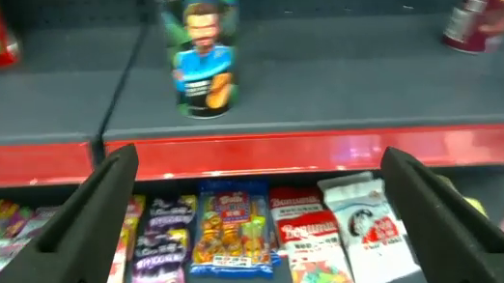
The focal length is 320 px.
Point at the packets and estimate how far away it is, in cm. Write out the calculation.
Location: (230, 232)
Endpoints: (197, 229), (272, 229)
Size in pixels = 272 − 197 = 75 px
Physical size ≈ 16.2 cm
Distance = focal length × physical size ÷ size in pixels = 320 × 16.2 ÷ 75 = 69.1 cm
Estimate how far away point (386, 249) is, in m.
0.64
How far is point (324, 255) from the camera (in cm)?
63.3
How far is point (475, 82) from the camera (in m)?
0.36
